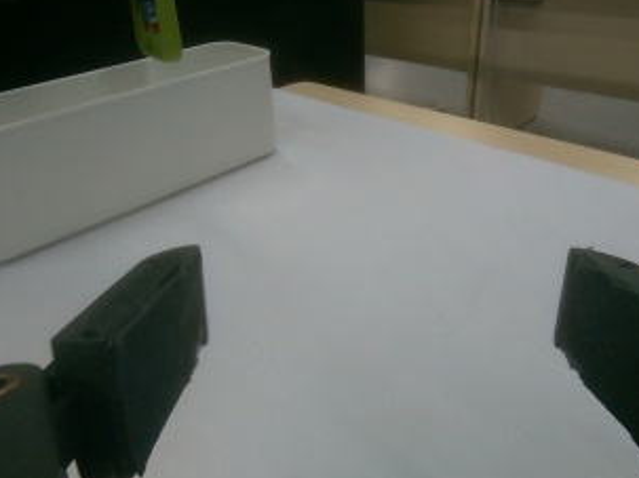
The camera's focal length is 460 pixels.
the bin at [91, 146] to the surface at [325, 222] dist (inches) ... 7
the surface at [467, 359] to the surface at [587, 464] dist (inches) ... 3
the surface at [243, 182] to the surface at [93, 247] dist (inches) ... 5
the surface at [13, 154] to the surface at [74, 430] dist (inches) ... 12
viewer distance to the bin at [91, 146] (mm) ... 344
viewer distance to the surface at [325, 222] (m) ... 0.35
